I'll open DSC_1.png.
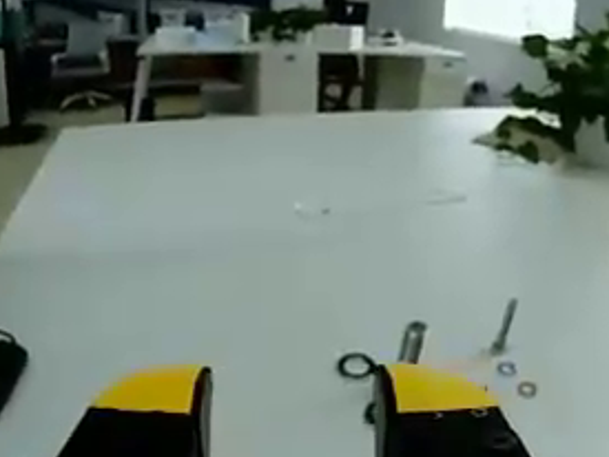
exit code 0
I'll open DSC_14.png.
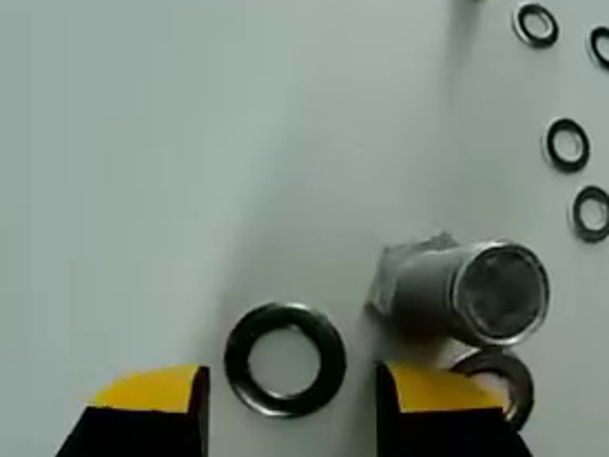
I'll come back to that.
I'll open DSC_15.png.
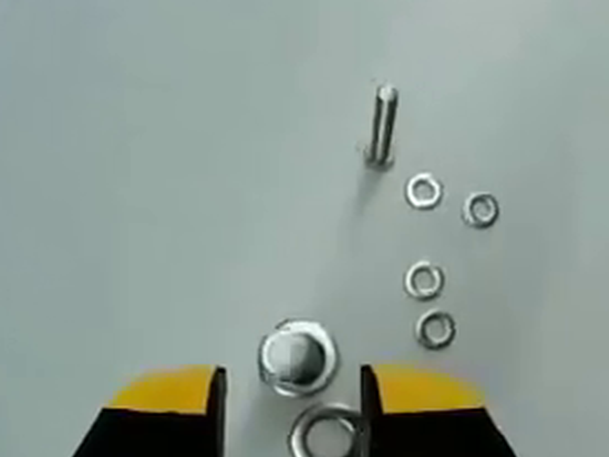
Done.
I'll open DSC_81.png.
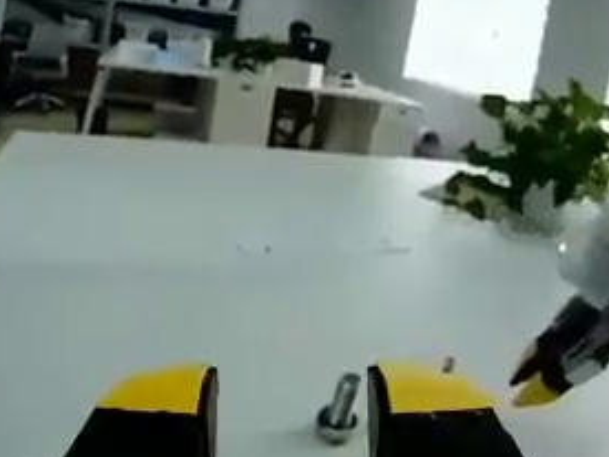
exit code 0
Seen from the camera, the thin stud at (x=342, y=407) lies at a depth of 37.3 cm.
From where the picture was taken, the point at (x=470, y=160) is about 103.9 cm away.
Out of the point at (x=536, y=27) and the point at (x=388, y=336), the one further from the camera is the point at (x=536, y=27).
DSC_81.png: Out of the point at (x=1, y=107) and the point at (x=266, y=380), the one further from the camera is the point at (x=1, y=107).
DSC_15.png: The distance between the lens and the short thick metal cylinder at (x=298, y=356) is 15.9 cm.
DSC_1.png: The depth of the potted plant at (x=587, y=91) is 82.7 cm.
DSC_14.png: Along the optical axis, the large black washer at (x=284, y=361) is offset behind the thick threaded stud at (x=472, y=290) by 6.4 cm.
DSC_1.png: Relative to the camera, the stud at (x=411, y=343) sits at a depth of 36.8 cm.
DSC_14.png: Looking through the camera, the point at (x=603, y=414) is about 13.3 cm away.
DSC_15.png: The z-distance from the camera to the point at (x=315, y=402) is 21.4 cm.
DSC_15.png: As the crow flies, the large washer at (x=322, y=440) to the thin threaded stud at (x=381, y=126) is 15.1 cm.
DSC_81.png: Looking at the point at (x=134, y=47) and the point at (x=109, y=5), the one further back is the point at (x=109, y=5).
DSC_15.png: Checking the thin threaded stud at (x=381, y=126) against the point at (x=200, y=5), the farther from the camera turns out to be the point at (x=200, y=5).
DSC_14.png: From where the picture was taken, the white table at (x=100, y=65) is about 15.2 cm away.
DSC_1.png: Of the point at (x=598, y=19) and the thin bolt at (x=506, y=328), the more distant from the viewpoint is the point at (x=598, y=19).
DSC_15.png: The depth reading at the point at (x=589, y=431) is 19.4 cm.
